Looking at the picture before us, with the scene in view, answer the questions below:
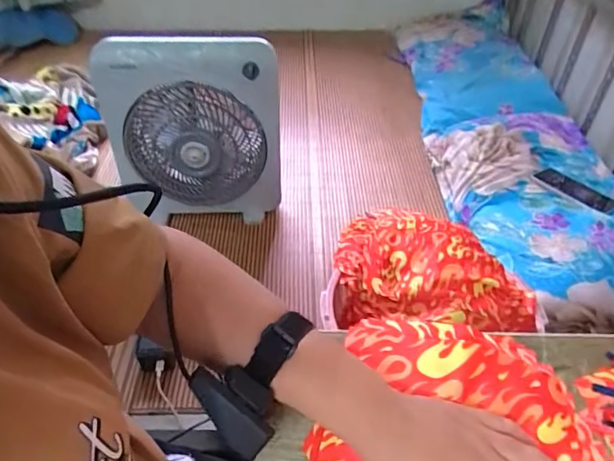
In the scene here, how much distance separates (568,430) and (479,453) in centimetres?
9.4

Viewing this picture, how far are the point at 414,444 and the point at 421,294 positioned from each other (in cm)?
35.6

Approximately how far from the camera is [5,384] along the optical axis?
19.8cm

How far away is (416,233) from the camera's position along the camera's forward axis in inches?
28.89

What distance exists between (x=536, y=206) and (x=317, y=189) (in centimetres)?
49.2

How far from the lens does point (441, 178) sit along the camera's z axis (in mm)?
1122

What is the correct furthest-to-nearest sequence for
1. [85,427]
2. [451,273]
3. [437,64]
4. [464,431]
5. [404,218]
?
[437,64] > [404,218] > [451,273] > [464,431] > [85,427]

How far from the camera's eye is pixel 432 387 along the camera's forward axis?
1.236 ft

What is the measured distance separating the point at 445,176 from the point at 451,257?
0.464 metres

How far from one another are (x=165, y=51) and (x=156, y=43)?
2.1 cm

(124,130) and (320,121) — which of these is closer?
(124,130)

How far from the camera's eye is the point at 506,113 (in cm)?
124.7

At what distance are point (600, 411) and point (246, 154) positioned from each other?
736mm

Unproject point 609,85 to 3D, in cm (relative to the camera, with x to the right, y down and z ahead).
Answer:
(72.9, -34.8, 114.6)

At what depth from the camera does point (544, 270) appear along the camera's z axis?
846mm

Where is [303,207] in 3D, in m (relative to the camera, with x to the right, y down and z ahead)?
(-0.008, -0.054, 1.110)

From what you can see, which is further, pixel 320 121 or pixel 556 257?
pixel 320 121

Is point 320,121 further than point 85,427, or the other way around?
point 320,121

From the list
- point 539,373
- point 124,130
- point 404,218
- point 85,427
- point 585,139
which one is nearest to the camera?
point 85,427

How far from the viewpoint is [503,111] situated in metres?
1.255

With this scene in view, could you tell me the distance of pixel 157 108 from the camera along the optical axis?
85.3 cm

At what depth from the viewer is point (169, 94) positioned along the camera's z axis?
2.747ft

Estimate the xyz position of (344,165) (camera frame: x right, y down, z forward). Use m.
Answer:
(0.095, -0.165, 1.213)
